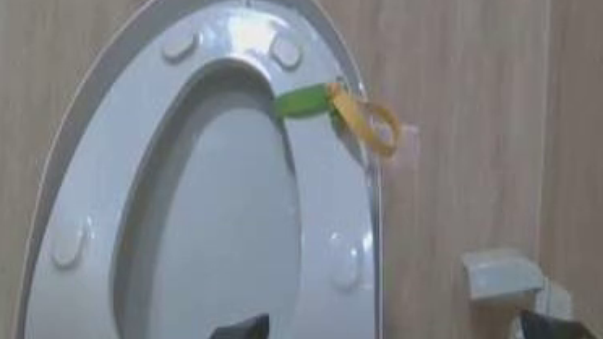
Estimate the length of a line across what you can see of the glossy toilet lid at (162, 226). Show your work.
Physical size ≈ 39.2 cm
Opposite edges: (33, 226), (378, 226)
Apparent size = 378 − 33 = 345 px
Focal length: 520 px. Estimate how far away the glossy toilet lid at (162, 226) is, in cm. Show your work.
Distance from the camera = focal length × physical size ÷ apparent size = 520 × 39.2 ÷ 345 = 59.1 cm
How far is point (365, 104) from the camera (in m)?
0.61
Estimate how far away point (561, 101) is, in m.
0.87
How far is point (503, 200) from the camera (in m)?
0.95
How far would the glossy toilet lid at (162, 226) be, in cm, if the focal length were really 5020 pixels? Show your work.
Distance from the camera = focal length × physical size ÷ apparent size = 5020 × 39.2 ÷ 345 = 570.4 cm
